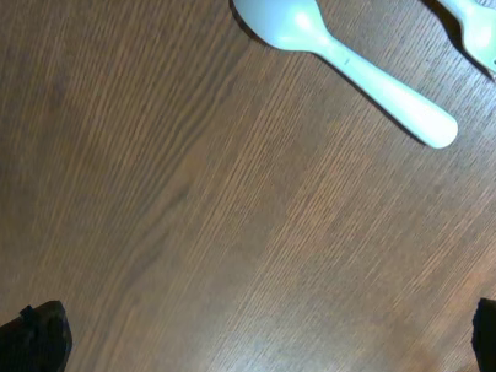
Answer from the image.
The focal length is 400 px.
If tape were laid horizontally from the left edge of the picture, which would it reach using less tape, the white spoon at x=278, y=7 or the fork at x=492, y=42?
=> the white spoon
In the image, which direction should the white spoon at x=278, y=7 be nudged to increase its distance from the fork at x=492, y=42, left or right?
=> left
